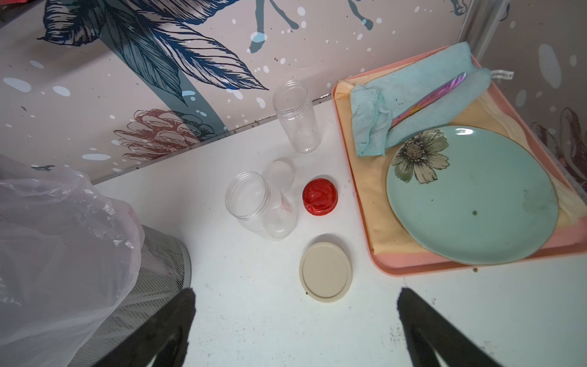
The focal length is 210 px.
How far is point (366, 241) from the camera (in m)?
0.32
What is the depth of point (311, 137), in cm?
39.2
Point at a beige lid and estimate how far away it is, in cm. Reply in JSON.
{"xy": [326, 271], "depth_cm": 31.5}
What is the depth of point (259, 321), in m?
0.32
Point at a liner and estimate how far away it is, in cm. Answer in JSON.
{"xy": [63, 222], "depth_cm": 20.7}
